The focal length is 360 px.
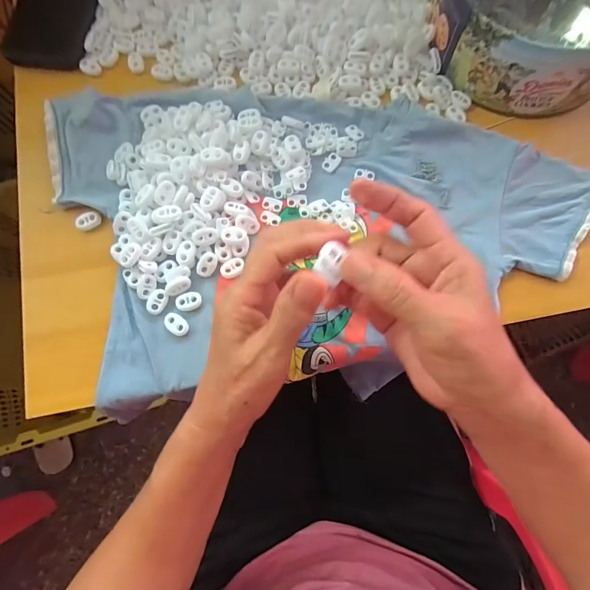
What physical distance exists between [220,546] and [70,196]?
0.37 metres

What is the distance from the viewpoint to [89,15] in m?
0.37

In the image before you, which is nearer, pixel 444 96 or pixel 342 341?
pixel 342 341

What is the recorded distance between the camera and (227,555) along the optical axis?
0.35 metres

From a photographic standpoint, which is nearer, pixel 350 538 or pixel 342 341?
pixel 342 341

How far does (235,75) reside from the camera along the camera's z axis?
0.36 metres

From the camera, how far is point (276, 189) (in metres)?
0.34

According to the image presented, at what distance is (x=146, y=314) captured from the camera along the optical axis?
0.31 m

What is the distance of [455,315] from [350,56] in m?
0.30

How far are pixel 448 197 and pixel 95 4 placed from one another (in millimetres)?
410

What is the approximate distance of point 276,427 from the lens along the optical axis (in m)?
0.41

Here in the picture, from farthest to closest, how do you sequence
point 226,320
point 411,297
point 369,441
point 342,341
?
point 369,441 → point 342,341 → point 226,320 → point 411,297

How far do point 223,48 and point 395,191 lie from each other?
0.26 meters

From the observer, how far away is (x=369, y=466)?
0.41 meters

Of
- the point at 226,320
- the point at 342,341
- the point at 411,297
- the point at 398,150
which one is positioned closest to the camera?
the point at 411,297

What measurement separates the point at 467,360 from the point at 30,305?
35.4 cm

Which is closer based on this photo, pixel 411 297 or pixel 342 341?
pixel 411 297

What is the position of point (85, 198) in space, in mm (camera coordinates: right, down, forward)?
(-192, -88, 328)

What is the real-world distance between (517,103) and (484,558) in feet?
1.50

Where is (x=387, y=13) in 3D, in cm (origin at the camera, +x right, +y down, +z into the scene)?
(9.1, -27.7, 35.3)

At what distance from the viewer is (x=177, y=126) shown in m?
0.33

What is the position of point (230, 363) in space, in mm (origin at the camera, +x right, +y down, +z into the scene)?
(-39, 41, 216)

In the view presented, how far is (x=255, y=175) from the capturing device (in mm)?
331
